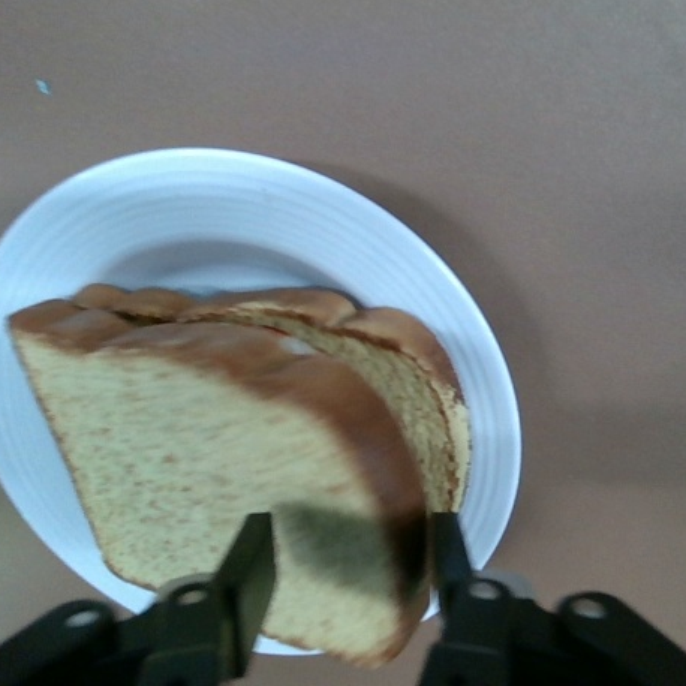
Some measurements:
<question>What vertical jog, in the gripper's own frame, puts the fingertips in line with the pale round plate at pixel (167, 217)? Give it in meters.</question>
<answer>up 0.093 m</answer>
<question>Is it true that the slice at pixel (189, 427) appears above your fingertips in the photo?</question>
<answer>yes</answer>
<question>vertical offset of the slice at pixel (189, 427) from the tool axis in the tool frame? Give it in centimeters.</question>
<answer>up 3.1 cm</answer>
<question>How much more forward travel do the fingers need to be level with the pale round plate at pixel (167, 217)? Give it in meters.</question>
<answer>roughly 0.044 m</answer>
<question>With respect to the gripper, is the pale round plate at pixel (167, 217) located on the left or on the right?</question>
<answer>left</answer>
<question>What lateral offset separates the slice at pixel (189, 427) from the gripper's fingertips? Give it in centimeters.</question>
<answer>left 4.7 cm</answer>
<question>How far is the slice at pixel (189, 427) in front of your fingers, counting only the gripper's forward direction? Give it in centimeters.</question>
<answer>roughly 0.7 cm</answer>
